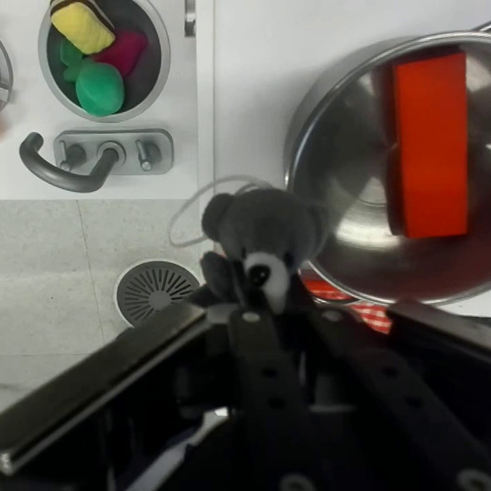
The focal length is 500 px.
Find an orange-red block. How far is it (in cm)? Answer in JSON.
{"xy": [432, 146], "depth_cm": 23.5}
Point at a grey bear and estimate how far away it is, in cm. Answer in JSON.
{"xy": [269, 228], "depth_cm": 15.3}
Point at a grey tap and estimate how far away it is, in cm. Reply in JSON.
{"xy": [67, 181], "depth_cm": 51.4}
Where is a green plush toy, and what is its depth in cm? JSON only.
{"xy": [99, 88], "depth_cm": 62.0}
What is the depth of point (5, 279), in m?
1.344
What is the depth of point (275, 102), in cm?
25.5
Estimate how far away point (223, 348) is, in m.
0.123
